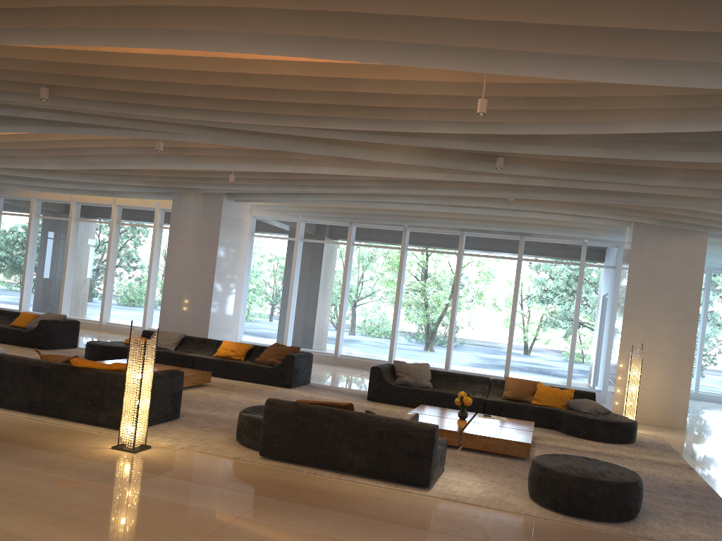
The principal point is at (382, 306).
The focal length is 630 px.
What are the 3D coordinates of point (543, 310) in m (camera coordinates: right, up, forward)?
(3.68, -0.09, 14.31)

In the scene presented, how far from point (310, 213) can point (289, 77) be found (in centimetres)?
889

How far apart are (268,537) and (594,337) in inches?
447

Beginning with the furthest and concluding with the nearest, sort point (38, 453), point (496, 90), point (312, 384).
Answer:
point (312, 384), point (496, 90), point (38, 453)

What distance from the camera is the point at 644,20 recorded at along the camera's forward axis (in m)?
4.24

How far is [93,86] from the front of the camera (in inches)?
278

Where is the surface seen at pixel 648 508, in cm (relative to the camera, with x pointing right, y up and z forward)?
(244, -186, 574)

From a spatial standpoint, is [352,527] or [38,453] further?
[38,453]

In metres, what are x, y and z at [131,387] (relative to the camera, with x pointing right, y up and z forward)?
(-2.32, -0.75, 5.77)

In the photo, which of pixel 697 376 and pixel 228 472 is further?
pixel 697 376

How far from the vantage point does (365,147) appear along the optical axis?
808 centimetres

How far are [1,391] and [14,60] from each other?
367 cm

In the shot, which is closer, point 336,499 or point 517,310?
point 336,499

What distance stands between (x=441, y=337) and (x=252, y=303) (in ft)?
16.5

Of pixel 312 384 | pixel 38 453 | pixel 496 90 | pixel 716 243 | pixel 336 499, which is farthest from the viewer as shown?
pixel 716 243

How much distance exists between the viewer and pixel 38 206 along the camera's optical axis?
18.0m

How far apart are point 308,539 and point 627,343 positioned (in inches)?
344

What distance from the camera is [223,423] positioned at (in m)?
7.33

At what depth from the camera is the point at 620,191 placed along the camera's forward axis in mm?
9045

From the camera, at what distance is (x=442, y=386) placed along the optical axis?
10423mm

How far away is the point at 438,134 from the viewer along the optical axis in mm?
7249

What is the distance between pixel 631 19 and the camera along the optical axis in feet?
13.9

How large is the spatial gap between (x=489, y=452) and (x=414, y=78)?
167 inches
